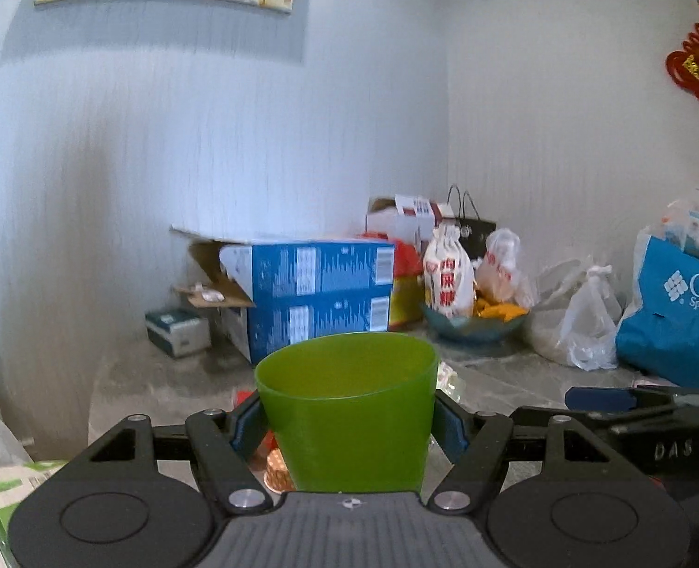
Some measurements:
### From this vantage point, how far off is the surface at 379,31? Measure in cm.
~92.2cm

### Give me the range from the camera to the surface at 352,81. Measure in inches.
~35.3in

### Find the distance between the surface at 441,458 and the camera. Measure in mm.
~330mm

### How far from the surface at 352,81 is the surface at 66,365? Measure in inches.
~40.7in

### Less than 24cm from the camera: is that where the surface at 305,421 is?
yes

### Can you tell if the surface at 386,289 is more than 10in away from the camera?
yes

